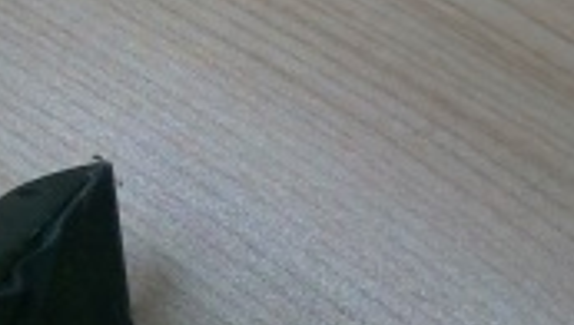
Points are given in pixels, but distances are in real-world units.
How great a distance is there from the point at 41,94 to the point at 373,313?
6.3cm

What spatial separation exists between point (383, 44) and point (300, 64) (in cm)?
1.4

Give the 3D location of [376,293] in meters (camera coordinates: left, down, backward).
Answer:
(-0.013, 0.018, -0.100)

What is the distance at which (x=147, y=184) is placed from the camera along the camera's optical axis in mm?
111

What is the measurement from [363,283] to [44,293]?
1.72 inches

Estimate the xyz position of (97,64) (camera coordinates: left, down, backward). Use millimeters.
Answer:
(30, -16, -121)

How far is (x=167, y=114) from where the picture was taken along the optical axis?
11.6 centimetres

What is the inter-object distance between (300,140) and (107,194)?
0.03 metres

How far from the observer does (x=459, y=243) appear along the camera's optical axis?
0.334 ft

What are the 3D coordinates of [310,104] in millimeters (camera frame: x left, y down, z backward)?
(-4, -9, -114)

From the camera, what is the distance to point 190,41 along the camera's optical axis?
0.12m

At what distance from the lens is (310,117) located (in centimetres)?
11.3

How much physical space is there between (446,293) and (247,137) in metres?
0.04

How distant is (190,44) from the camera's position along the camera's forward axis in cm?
12.1

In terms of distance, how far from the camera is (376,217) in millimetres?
105

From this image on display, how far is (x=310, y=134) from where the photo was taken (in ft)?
0.37

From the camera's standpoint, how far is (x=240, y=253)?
0.346 ft

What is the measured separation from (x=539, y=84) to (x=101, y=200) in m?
0.07
